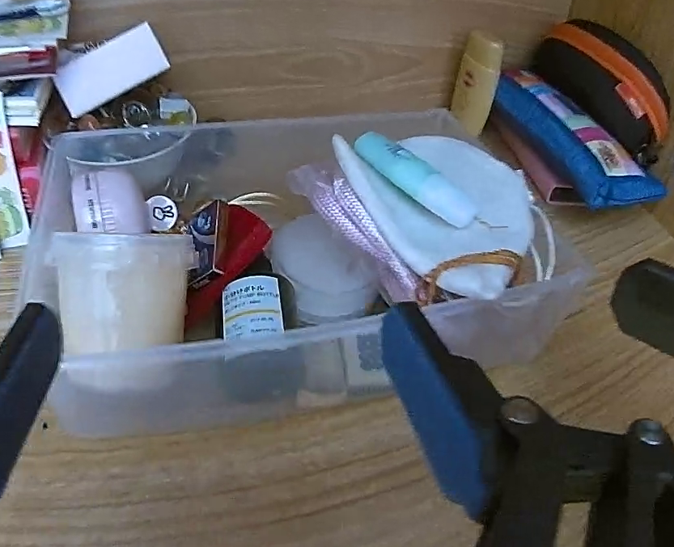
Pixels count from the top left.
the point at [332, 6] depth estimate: 14 inches
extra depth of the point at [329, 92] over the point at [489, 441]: 13 inches
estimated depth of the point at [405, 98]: 18 inches
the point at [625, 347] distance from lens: 12 inches
